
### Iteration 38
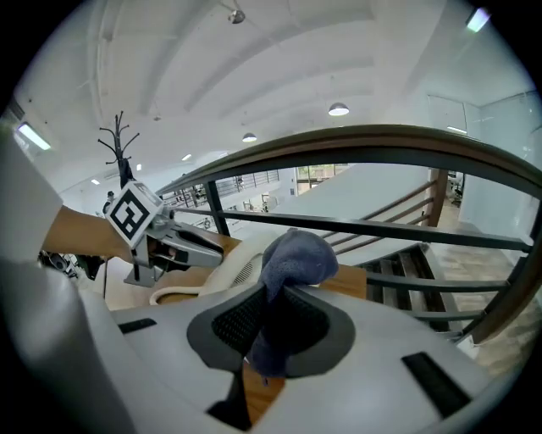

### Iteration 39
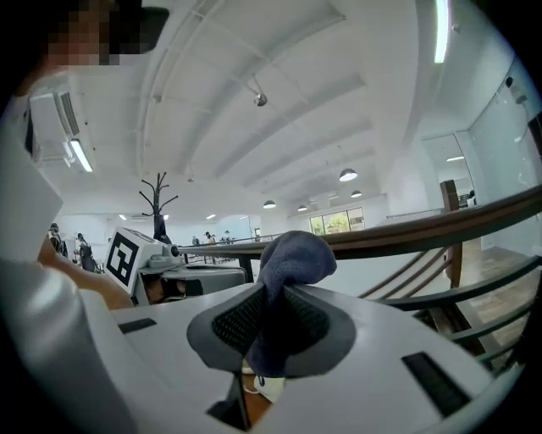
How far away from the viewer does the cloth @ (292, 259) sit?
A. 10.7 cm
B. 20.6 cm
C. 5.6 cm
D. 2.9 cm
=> A
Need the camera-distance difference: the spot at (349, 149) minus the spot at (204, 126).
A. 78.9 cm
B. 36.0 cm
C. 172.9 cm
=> C
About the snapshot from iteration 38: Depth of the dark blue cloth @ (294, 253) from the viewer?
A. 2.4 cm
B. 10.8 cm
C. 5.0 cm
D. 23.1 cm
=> B
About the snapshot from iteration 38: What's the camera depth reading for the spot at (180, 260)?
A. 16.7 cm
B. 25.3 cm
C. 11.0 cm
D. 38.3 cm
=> A
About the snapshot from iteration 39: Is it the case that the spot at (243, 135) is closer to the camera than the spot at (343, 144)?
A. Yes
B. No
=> A
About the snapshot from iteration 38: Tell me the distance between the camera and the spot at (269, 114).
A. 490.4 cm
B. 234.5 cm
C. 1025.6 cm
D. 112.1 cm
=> A
